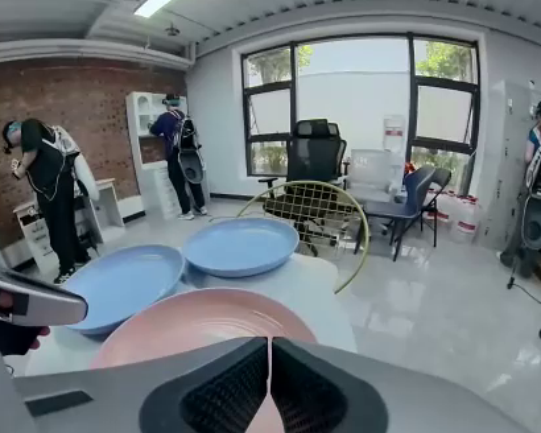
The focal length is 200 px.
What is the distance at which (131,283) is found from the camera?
31.5cm

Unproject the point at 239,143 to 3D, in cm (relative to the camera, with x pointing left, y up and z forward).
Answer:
(53.1, 127.3, 338.9)

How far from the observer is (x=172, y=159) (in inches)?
93.57

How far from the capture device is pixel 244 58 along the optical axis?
3034 mm

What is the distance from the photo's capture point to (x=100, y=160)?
2.309 meters

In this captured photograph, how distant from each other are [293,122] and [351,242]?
209.1cm

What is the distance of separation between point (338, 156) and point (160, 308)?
1827mm

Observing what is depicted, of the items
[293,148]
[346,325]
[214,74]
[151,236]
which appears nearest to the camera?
[346,325]

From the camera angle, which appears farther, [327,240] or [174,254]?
[327,240]

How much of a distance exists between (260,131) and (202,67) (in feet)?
5.411

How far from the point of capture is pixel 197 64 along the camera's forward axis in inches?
125.68

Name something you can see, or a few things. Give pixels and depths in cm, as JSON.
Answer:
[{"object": "pink plate", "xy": [195, 320], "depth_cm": 23.6}]

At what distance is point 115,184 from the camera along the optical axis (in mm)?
2542

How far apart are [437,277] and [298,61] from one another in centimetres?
328.1

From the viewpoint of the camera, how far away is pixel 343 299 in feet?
3.788

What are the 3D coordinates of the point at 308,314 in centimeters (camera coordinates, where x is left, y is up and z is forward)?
(-5.1, -13.2, 24.8)

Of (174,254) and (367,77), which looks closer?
(174,254)

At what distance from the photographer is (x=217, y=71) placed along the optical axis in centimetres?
308.3
